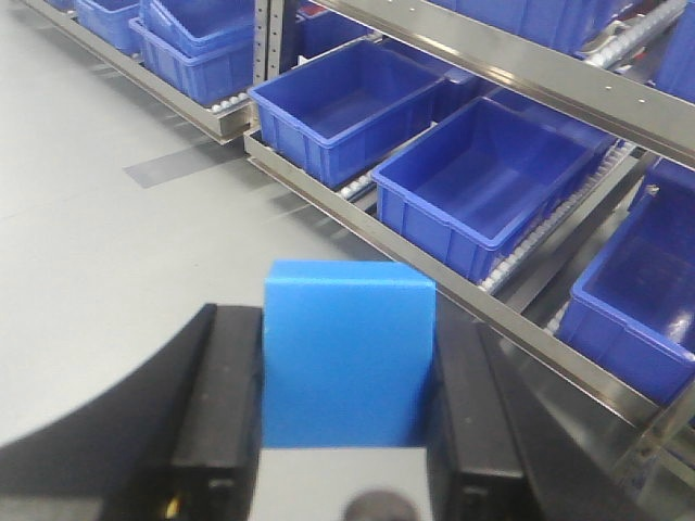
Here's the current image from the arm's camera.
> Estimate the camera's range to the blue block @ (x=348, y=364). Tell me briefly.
That's 10.6 cm.
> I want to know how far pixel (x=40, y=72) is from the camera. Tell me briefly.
Maybe 211.4 cm.
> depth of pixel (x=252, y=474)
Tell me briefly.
Pixel (x=252, y=474) sits about 8.8 cm away.
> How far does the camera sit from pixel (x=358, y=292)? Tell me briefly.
Around 10.3 cm.
